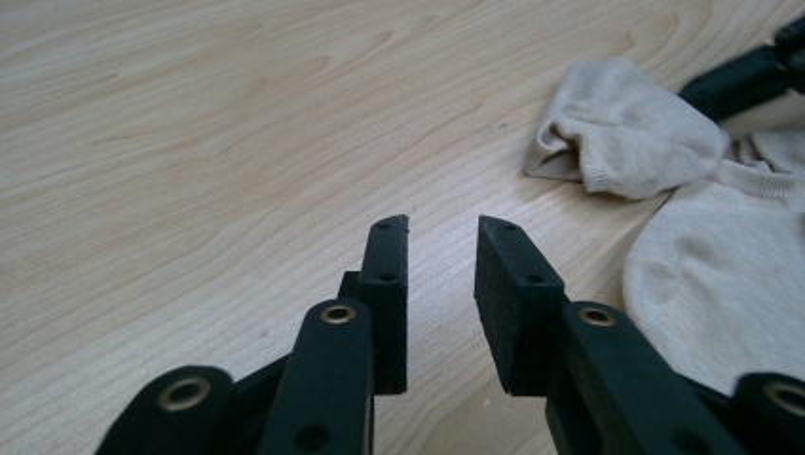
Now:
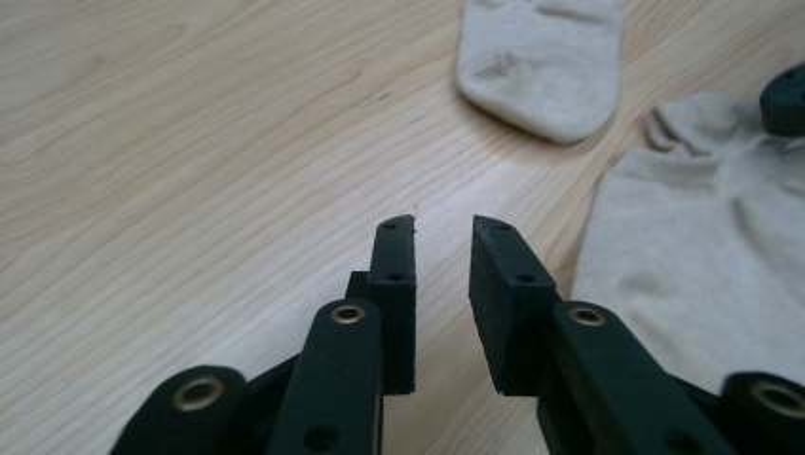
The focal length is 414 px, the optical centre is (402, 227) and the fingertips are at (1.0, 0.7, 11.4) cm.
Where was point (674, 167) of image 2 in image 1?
[754, 178]
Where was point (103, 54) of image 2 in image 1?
[266, 76]
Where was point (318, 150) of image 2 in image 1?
[450, 166]
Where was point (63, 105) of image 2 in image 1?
[239, 115]
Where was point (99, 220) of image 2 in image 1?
[277, 208]
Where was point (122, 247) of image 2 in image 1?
[297, 231]
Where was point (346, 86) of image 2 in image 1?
[469, 114]
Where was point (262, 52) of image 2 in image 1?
[396, 82]
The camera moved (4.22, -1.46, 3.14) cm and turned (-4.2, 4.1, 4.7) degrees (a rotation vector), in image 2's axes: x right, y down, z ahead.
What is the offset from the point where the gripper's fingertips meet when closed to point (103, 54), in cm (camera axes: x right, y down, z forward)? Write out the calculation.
Match in image 1: (266, 76)
Lens distortion: small
Corrected for the turn = (266, 76) rotated by (4.2, -4.1, -4.7) degrees = (214, 50)
Parallax in x = 214 - 103 = 111 px
Pixels from centre = 214 - 402 = -188 px
Depth = (focal length * move right - pixels from centre * move ahead) / parallax = (414 * 4.22 - (-188) * 3.14) / 111 = (1747.08 - (-590.32)) / 111 = 2337.4 / 111 = 21.1 cm
Right of the camera ≈ -15.5 cm
Down from the camera ≈ -9.0 cm
Offset = (right, down, depth) - fingertips = (-15.5, -9.0, 21.1) - (1.0, 0.7, 11.4) = (-16.5, -9.7, 9.7) cm
If I closed now, would that point be between the fingertips? no
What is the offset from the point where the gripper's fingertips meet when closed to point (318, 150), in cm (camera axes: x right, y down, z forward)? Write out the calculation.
Match in image 1: (450, 166)
Lens distortion: small
Corrected for the turn = (450, 166) rotated by (4.2, -4.1, -4.7) degrees = (414, 132)
Parallax in x = 414 - 318 = 96 px
Pixels from centre = 414 - 402 = 12 px
Depth = (focal length * move right - pixels from centre * move ahead) / parallax = (414 * 4.22 - 12 * 3.14) / 96 = (1747.08 - 37.68) / 96 = 1709.4 / 96 = 17.8 cm
Right of the camera = (x - centre x) * depth / focal length = (318 - 402) * 17.8 / 414 = -3.6 cm
Down from the camera = (y - centre y) * depth / focal length = (150 - 227) * 17.8 / 414 = -3.3 cm
Offset = (right, down, depth) - fingertips = (-3.6, -3.3, 17.8) - (1.0, 0.7, 11.4) = (-4.6, -4.0, 6.4) cm
If I closed now, would that point be between the fingertips? no
